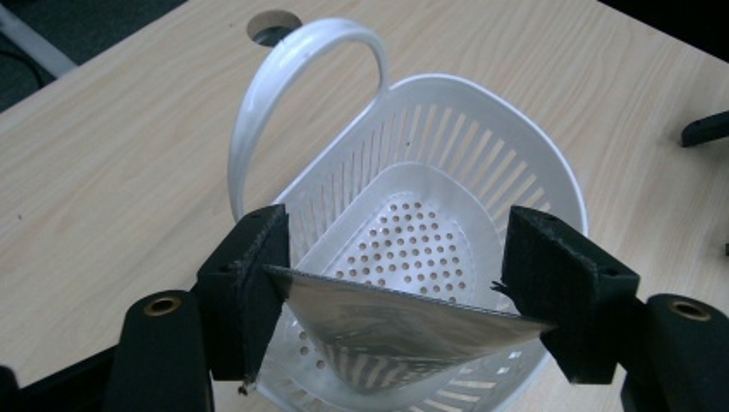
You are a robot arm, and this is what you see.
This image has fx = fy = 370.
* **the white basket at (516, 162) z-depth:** 7.4 in.
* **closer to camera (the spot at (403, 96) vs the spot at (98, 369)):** The spot at (98, 369).
